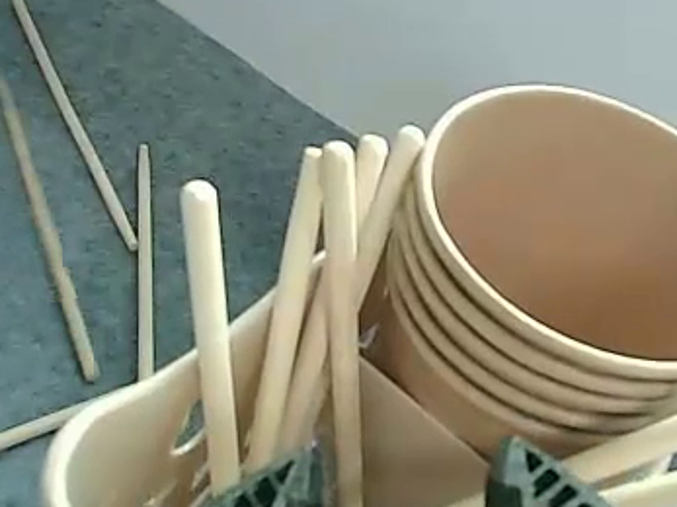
i need the depth for the spot at (x=467, y=39)
A rough figure will do.
Answer: 53 centimeters.
Tell me the distance from the camera to the spot at (x=141, y=119). A rough figure will do.
Answer: 53 centimeters.
What distance separates the spot at (x=586, y=2) from the camera? A rough figure will do.
Answer: 48 centimeters.
Estimate the distance from the camera to the spot at (x=644, y=32). A rough figure will do.
Answer: 47 centimeters.
Say the depth of the spot at (x=281, y=10). A rough figure will do.
Answer: 59 centimeters.
If you measured straight from the spot at (x=141, y=119) to the spot at (x=644, y=32) with a ruler, what would you get? A rough figure will do.
Answer: 29 centimeters.
